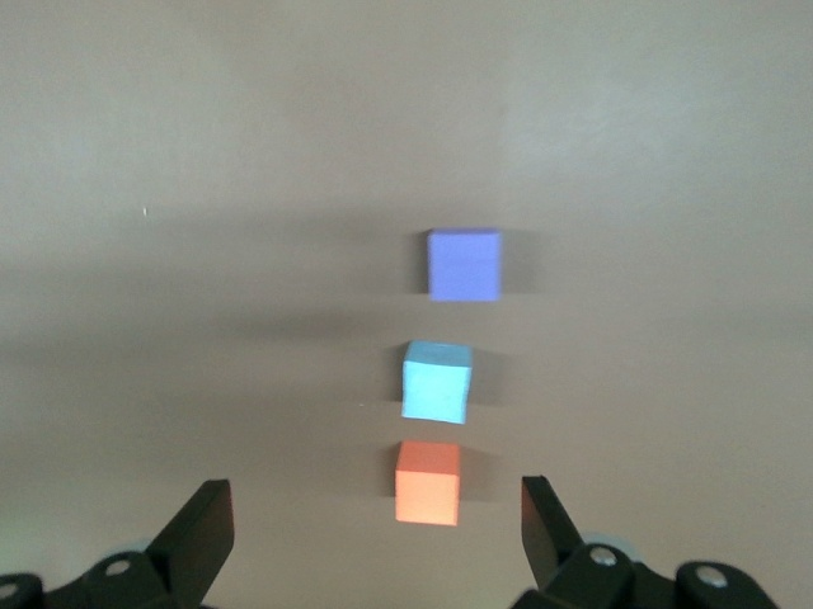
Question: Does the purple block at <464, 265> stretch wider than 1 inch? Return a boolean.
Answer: true

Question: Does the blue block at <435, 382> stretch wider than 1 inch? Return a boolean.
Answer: true

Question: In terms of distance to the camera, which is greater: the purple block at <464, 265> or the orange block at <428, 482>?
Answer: Looks like the orange block.

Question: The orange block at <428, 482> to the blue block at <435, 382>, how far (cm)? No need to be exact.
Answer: Just about 11 centimetres.

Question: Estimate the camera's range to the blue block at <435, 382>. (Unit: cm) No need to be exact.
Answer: 47 centimetres.

